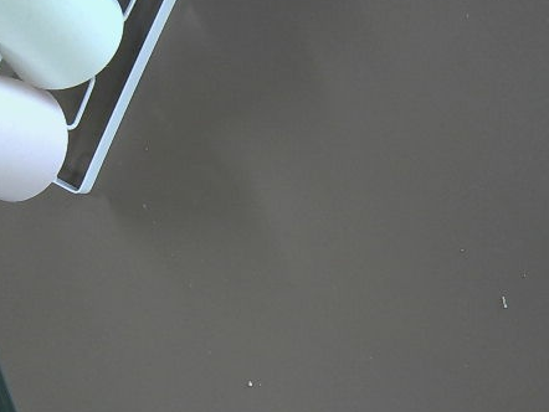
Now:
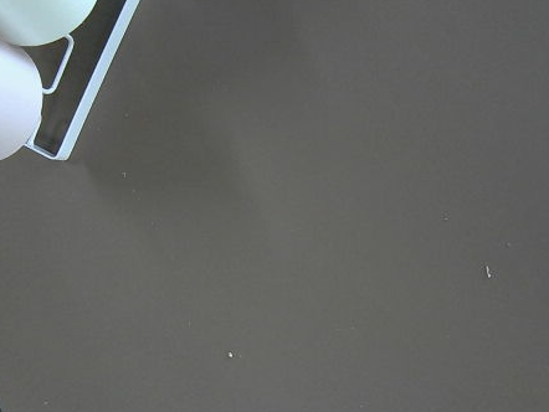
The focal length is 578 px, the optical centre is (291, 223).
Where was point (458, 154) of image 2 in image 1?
[473, 186]
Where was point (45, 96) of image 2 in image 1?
[69, 132]
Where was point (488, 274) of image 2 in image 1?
[504, 305]
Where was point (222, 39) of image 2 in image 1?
[240, 74]
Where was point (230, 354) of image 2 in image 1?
[250, 383]
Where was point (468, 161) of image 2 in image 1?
[483, 193]
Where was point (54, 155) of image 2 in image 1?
[76, 189]
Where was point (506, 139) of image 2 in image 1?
[520, 171]
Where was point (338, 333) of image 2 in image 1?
[356, 362]
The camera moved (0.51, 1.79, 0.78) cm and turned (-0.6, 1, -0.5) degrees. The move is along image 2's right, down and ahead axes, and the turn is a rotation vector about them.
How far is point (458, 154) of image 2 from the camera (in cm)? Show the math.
In image 1: (473, 186)
Lens distortion: small
Corrected for the turn = (473, 186) rotated by (0.6, -1, 0.5) degrees = (462, 182)
Disparity in y = 182 - 154 = 28 px
Pixels from centre = 182 - 223 = -41 px
Depth = (focal length * move down - pixels from centre * move ahead) / disparity = (578 * 1.79 - (-41) * 0.78) / 28 = (1034.62 - (-31.98)) / 28 = 1066.6 / 28 = 38.1 cm
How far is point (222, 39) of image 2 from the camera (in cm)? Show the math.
In image 1: (240, 74)
Lens distortion: small
Corrected for the turn = (240, 74) rotated by (0.6, -1, 0.5) degrees = (231, 67)
Disparity in y = 67 - 39 = 28 px
Pixels from centre = 67 - 223 = -156 px
Depth = (focal length * move down - pixels from centre * move ahead) / disparity = (578 * 1.79 - (-156) * 0.78) / 28 = (1034.62 - (-121.68)) / 28 = 1156.3 / 28 = 41.3 cm
